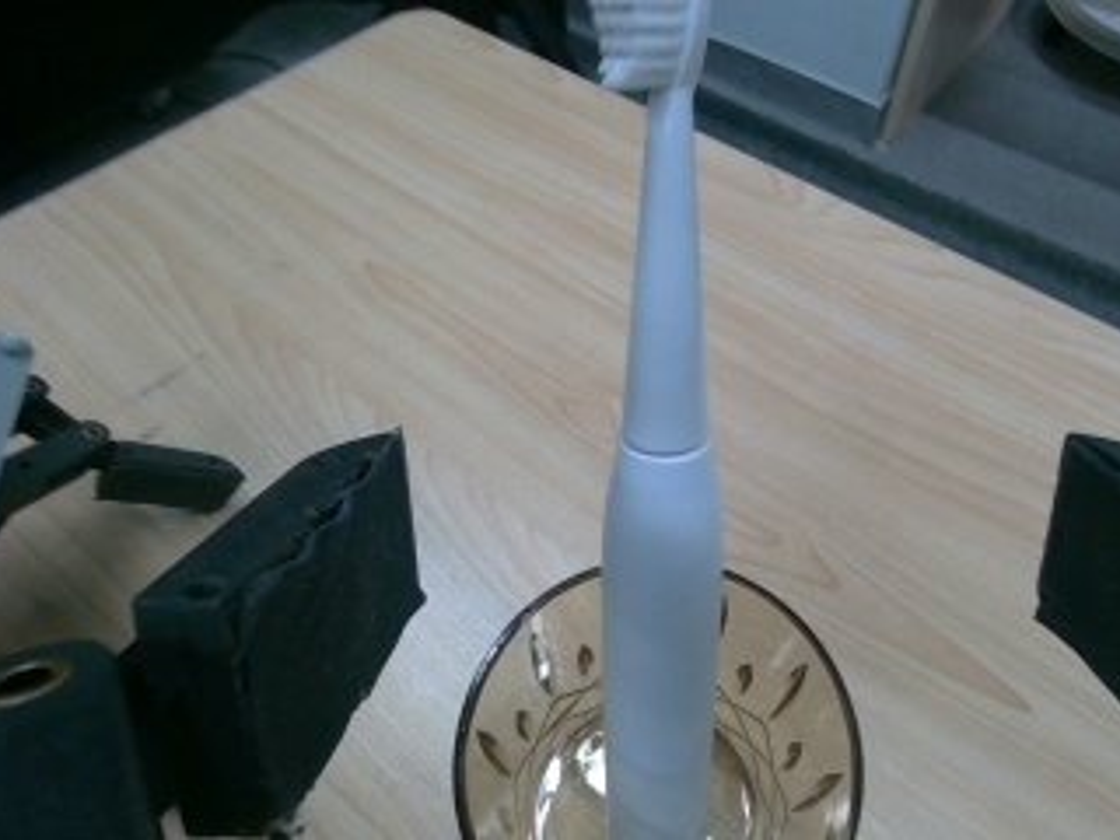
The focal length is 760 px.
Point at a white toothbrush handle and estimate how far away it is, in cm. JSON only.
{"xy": [663, 523], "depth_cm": 13.0}
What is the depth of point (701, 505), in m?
0.132
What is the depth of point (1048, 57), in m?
1.579
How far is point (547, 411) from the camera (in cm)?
30.7
